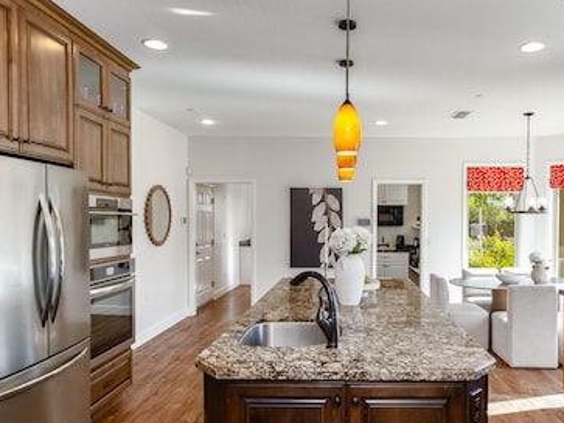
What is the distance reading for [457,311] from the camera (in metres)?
4.87

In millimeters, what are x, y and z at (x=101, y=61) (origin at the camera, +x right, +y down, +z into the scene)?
(-1220, -1030, 3535)

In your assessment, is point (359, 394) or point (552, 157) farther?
point (552, 157)

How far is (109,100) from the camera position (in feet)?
11.9

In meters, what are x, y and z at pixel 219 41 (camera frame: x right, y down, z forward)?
(-0.40, -1.16, 3.40)

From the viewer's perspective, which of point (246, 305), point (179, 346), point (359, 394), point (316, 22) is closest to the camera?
point (359, 394)

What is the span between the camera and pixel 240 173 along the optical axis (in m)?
7.23

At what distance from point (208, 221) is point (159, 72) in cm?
430

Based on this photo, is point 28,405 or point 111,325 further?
point 111,325

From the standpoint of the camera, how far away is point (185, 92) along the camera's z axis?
15.7 ft

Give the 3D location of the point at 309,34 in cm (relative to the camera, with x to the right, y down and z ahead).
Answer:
(20, -115, 318)

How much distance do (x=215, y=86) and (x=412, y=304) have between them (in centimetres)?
274

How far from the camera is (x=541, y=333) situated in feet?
13.9

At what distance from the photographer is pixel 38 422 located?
2564 mm

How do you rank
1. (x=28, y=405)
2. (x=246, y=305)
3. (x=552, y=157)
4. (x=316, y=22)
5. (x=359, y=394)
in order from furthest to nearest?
(x=246, y=305), (x=552, y=157), (x=316, y=22), (x=28, y=405), (x=359, y=394)

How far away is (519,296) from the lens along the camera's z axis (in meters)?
4.25

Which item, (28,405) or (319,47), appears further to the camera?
(319,47)

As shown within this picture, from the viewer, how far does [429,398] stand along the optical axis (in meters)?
1.67

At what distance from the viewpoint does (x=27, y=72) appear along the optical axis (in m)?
2.73

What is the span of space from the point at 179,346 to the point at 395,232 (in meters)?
5.28

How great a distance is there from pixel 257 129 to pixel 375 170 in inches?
71.5

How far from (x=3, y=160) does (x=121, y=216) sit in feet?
4.23

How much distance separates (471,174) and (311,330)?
522cm
